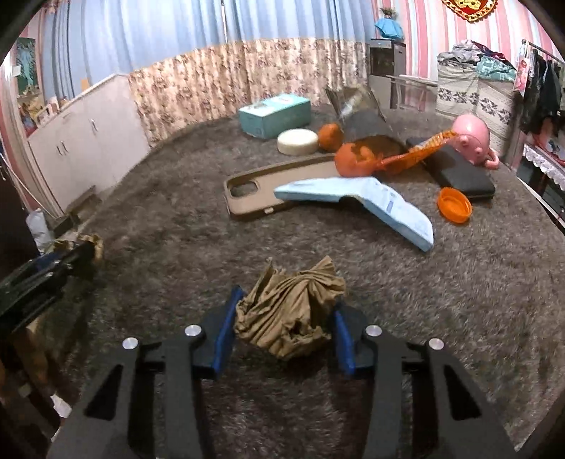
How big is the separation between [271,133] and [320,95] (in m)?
2.560

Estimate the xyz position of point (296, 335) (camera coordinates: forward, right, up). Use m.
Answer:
(0.090, 0.006, -0.048)

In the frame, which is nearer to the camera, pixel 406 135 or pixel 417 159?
pixel 417 159

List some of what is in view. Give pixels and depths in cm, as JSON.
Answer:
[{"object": "tan phone case", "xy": [253, 197], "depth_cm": 22.5}, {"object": "shaggy grey-brown carpet", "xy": [424, 301], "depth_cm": 11.9}]

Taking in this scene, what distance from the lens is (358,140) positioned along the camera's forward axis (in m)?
0.220

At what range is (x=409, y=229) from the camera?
5.82 inches

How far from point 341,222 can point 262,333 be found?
122mm

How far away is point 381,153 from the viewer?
0.728ft

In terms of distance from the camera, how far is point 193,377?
5.1 centimetres

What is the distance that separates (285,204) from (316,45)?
107.49 inches

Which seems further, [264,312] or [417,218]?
[417,218]

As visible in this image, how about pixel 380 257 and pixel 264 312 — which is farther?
pixel 380 257

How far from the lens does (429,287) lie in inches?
4.92

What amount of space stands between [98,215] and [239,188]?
0.231m

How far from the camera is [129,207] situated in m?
0.244

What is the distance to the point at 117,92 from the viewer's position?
1208 mm

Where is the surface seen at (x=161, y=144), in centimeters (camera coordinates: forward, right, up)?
(41.0, -27.0, 19.0)

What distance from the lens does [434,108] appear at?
1.710 m
